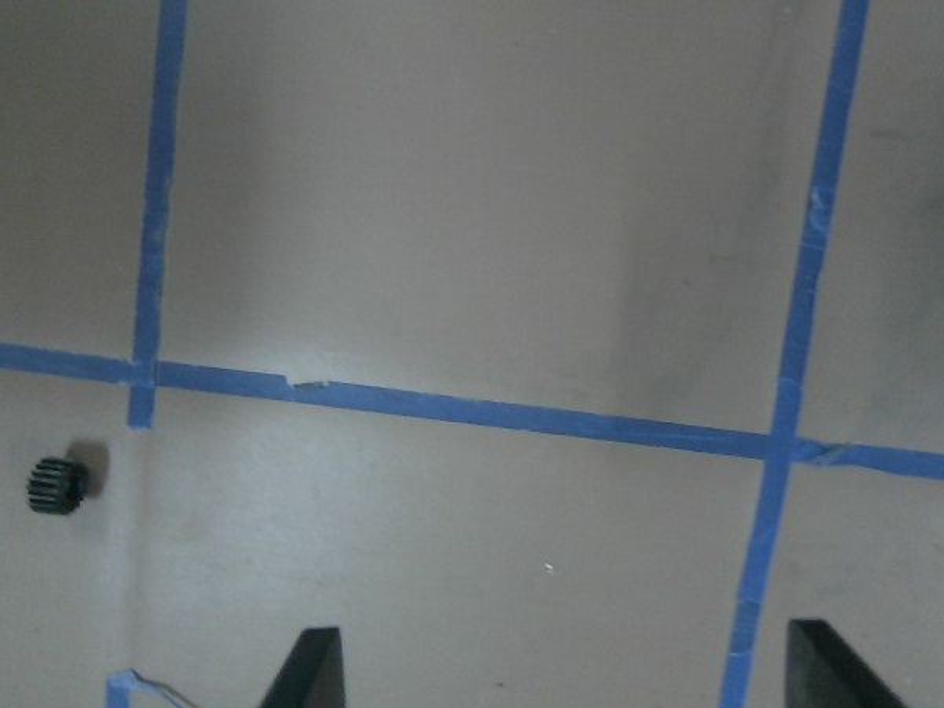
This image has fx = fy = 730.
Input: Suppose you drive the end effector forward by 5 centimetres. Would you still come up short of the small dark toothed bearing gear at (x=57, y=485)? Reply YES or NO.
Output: YES.
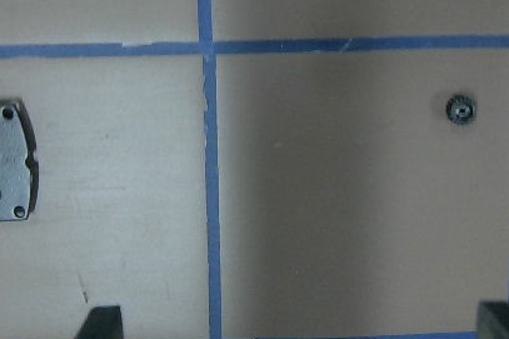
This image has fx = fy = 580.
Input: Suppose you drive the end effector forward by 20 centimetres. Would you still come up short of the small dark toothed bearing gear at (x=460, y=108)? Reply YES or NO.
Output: YES.
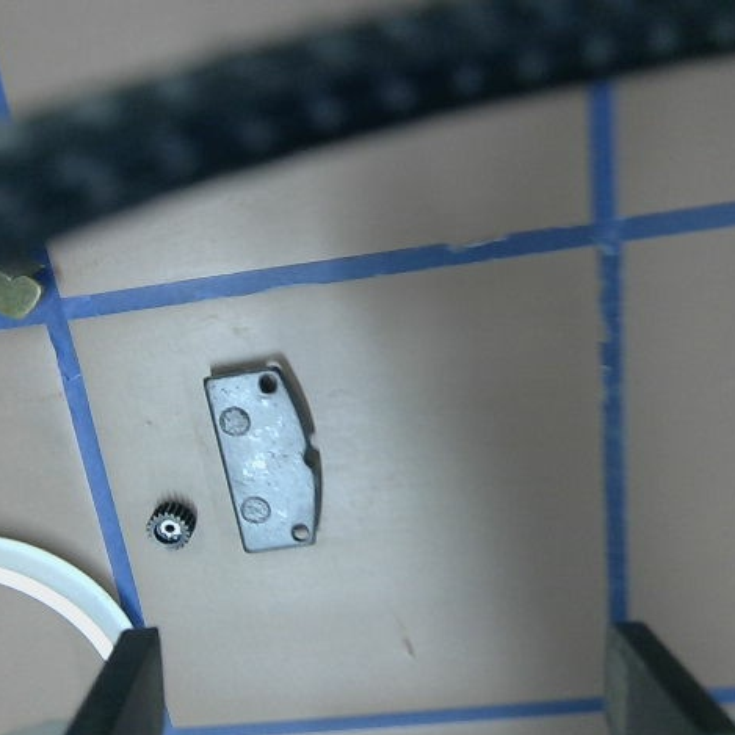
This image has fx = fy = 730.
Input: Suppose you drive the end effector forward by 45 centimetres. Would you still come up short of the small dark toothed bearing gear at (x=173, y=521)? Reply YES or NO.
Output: NO.
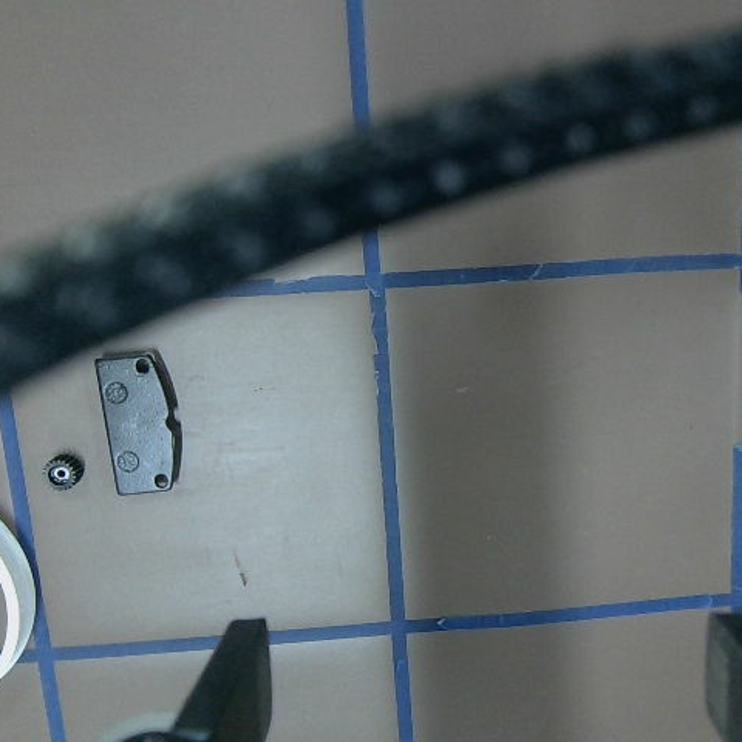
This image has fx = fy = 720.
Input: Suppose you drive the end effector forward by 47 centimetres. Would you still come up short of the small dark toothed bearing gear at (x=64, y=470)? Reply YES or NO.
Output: NO.
